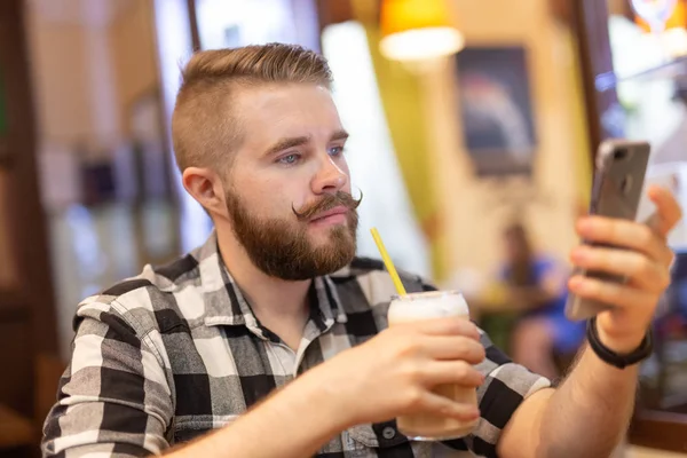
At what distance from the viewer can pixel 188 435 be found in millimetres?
1387

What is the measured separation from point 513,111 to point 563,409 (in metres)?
4.89

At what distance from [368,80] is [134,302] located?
4287mm

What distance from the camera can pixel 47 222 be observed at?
4.46 metres

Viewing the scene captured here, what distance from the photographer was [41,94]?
452 centimetres

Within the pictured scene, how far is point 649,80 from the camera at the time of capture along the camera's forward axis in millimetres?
1740

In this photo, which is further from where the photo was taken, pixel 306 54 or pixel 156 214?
pixel 156 214

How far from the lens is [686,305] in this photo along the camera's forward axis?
1.81 meters

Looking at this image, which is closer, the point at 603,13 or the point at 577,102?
the point at 603,13

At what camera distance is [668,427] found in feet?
5.42

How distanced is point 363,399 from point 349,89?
4445mm

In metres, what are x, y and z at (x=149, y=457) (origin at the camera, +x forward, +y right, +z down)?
(1.17, -0.29, 0.34)

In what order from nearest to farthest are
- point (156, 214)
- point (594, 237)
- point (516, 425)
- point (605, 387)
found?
point (594, 237)
point (605, 387)
point (516, 425)
point (156, 214)

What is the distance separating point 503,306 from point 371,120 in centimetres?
156

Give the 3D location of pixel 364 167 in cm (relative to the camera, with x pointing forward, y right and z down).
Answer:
(533, 14, -42)

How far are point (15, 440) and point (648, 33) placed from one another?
309cm

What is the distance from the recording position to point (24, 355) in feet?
14.4

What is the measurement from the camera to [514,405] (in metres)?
1.46

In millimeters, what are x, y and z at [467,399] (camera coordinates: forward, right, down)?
(1116, 177, 243)

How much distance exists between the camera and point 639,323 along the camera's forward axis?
1.05m

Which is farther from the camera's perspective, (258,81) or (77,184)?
(77,184)

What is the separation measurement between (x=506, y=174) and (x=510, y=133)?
313mm

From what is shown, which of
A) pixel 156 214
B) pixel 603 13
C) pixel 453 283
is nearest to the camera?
pixel 603 13
